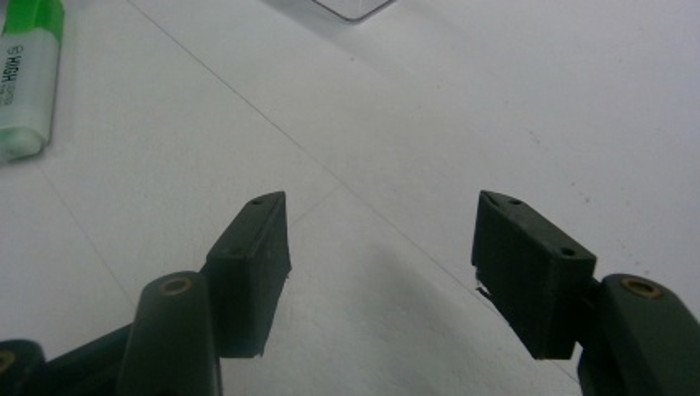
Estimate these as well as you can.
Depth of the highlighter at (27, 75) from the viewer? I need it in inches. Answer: 6.8in
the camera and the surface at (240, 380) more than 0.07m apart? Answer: yes
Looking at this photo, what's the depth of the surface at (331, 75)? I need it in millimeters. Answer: 197mm
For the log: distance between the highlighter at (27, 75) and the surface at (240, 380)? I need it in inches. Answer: 7.0in
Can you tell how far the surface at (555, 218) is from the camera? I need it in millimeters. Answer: 155mm
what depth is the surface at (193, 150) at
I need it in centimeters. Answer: 16.9cm
